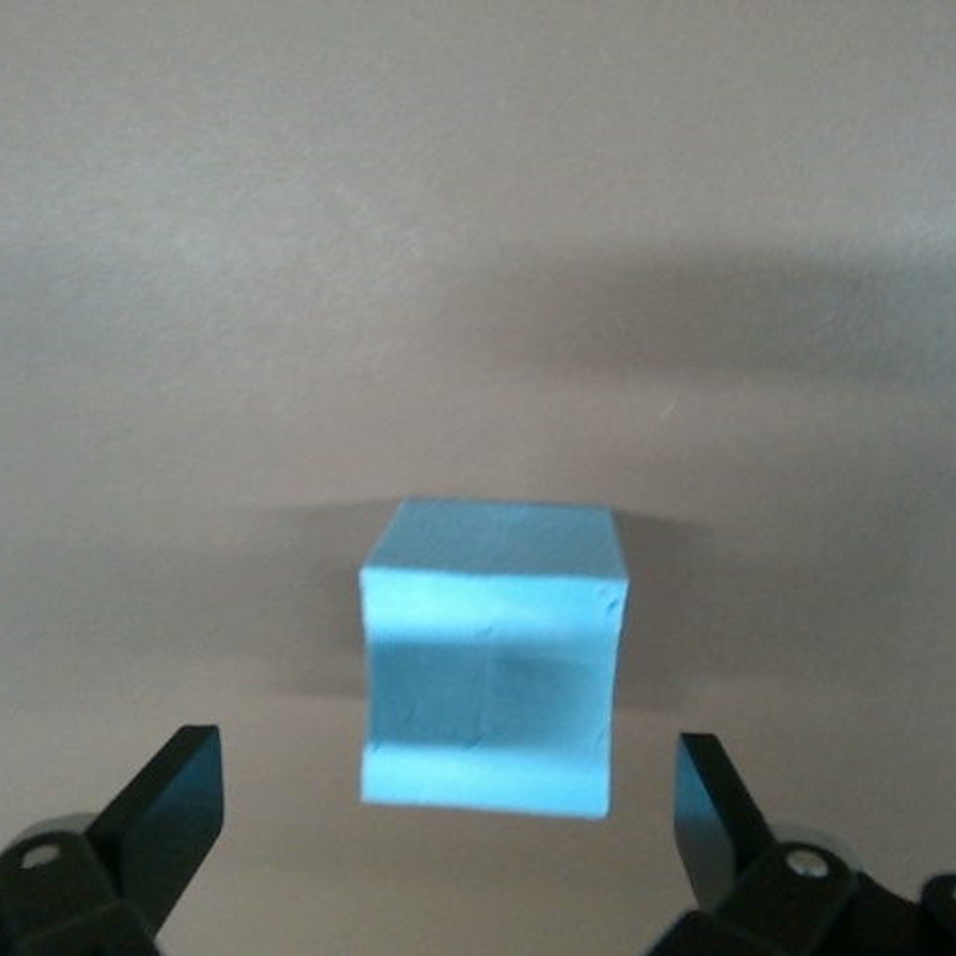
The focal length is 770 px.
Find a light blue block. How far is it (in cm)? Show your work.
Pixel: (492, 660)
Edge pixels: (364, 648), (617, 664)
Size in the image = √((617 − 364)² + (664 − 648)²) = 254 px
Actual size ≈ 5.6 cm
Distance = focal length × actual size ÷ size in the image = 770 × 5.6 ÷ 254 = 17.0 cm
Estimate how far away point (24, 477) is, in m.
0.23
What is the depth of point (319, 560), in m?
0.23
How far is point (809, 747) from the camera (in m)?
0.24
